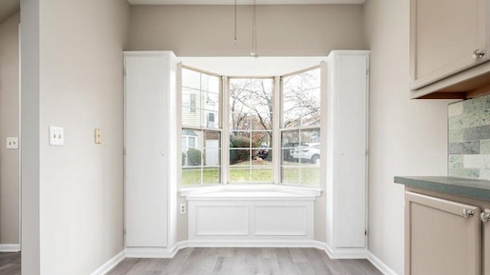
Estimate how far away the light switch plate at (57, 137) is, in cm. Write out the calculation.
Endpoints: (56, 126), (56, 145)
True size ≈ 14.3 cm
Size in pixels = 145 - 126 = 19 px
Focal length ≈ 290 px
Depth = focal length × true size / size in pixels = 290 × 14.3 / 19 = 218.3 cm
